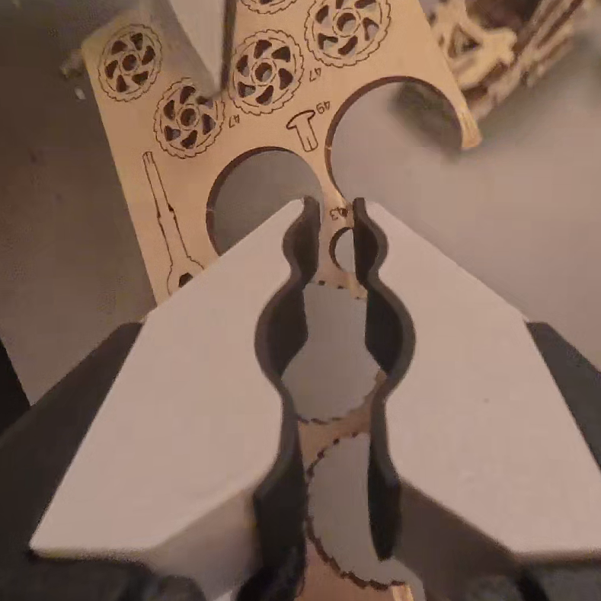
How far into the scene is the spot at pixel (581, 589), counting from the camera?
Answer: 6.1 cm
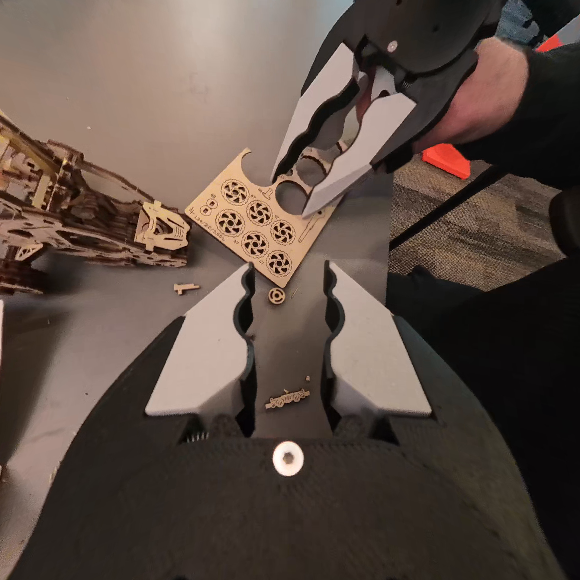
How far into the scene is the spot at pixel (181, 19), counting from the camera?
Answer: 24.9 cm
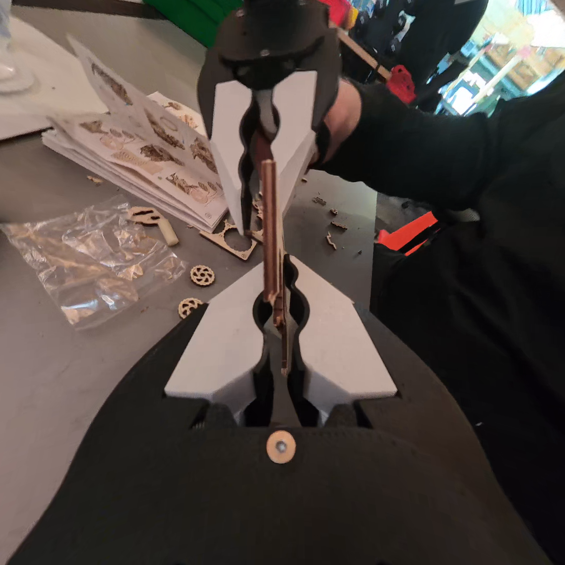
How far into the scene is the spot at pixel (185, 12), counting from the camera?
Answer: 48.0 cm
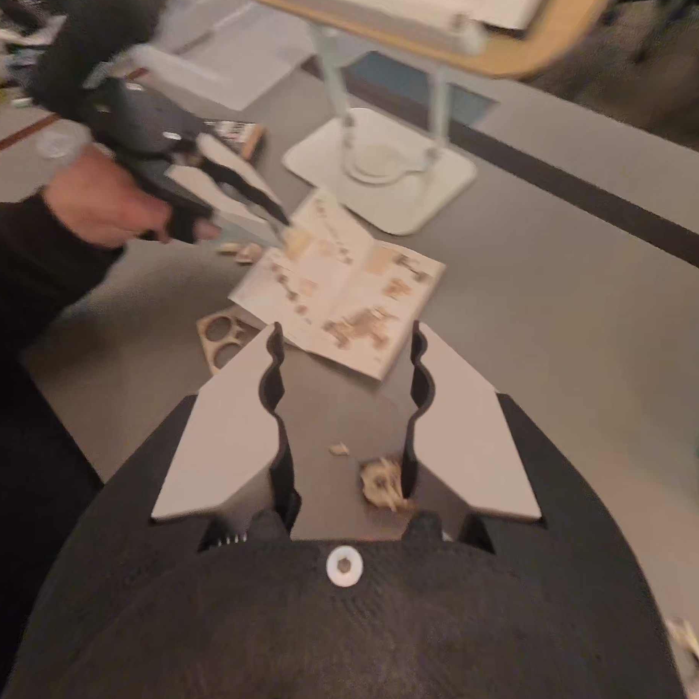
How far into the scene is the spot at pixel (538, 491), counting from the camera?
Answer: 6.5 cm
